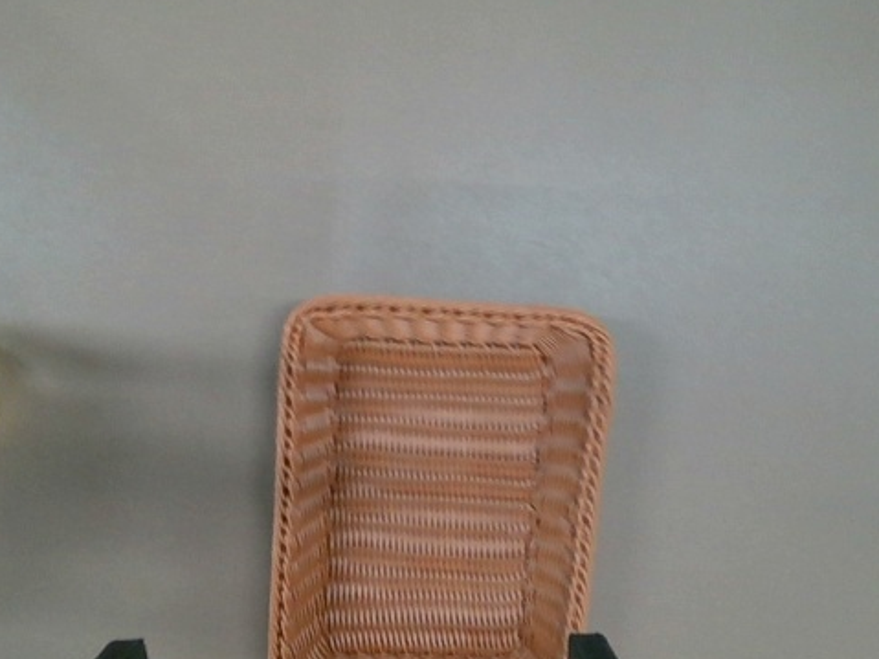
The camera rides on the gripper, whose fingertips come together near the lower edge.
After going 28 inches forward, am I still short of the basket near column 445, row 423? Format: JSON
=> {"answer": false}
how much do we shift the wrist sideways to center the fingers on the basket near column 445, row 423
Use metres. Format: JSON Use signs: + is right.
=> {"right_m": 0.046}
